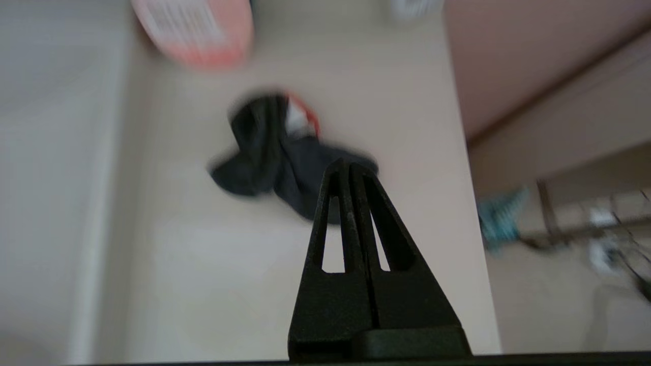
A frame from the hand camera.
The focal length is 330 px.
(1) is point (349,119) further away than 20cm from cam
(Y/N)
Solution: Y
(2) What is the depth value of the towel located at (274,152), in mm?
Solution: 324
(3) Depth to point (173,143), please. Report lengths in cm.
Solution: 36.0
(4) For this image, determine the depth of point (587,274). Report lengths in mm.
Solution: 1157
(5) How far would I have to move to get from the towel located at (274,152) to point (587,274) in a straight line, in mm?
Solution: 1338
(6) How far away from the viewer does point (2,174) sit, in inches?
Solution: 14.9
